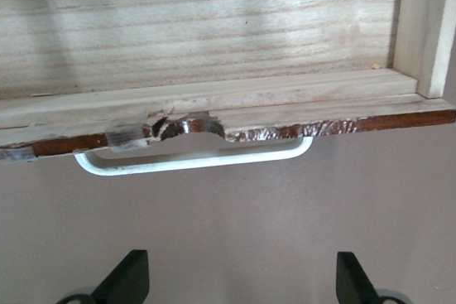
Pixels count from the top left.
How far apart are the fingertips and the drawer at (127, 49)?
roughly 16.3 centimetres
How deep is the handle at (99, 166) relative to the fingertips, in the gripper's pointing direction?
roughly 5.6 centimetres
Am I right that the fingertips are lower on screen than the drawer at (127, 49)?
yes
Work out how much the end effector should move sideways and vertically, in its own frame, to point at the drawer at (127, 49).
left 8.1 centimetres / up 12.6 centimetres
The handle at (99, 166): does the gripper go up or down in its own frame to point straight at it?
up
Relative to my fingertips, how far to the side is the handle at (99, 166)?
left 10.0 centimetres
